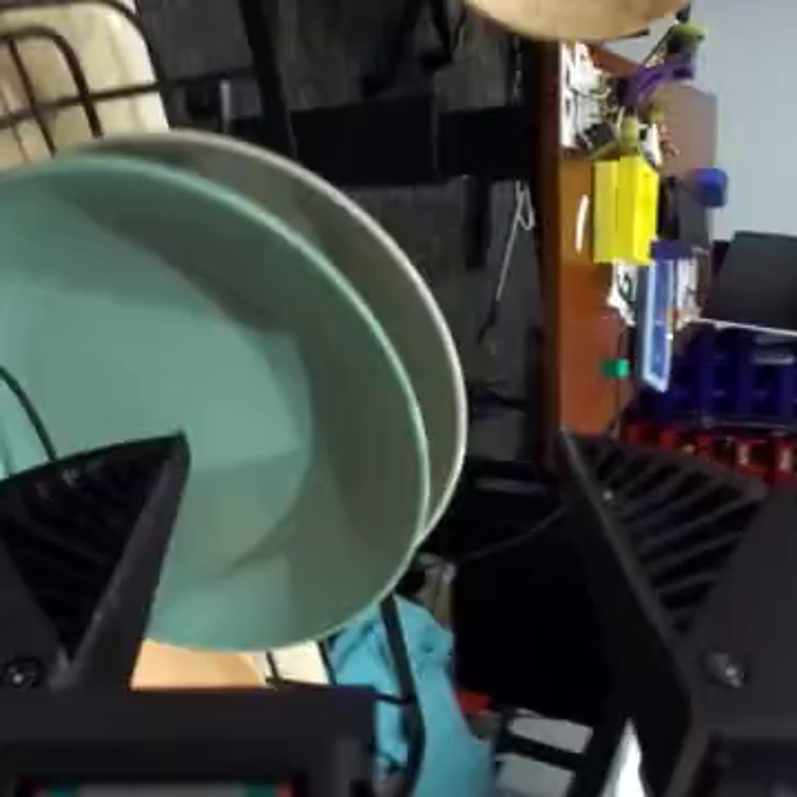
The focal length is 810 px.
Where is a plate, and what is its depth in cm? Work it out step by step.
Location: (145, 379)
Endpoints: (23, 169), (364, 608)
Apparent span = √((364 - 23)² + (608 - 169)²) = 556 px
Real span ≈ 17.0 cm
Distance from the camera = focal length · real span / apparent span = 810 · 17.0 / 556 = 24.8 cm
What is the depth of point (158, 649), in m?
0.32
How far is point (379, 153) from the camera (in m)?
1.42
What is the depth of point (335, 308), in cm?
22.9
